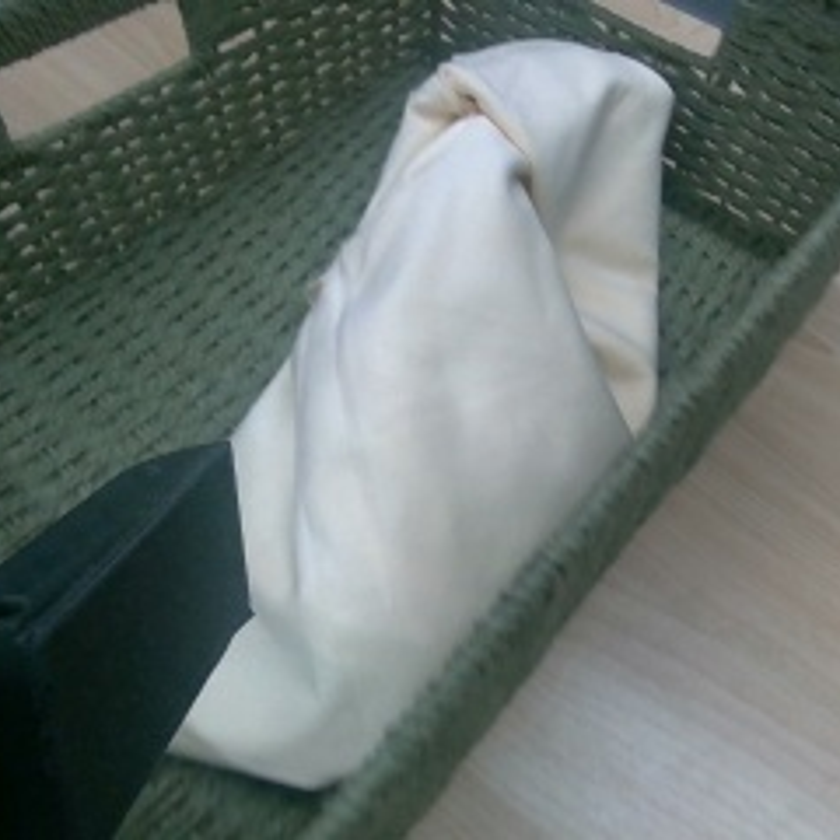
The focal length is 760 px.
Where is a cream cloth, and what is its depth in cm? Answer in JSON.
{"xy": [446, 414], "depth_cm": 23.3}
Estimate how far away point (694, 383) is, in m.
0.178
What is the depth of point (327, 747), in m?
0.214
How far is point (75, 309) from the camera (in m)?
0.322
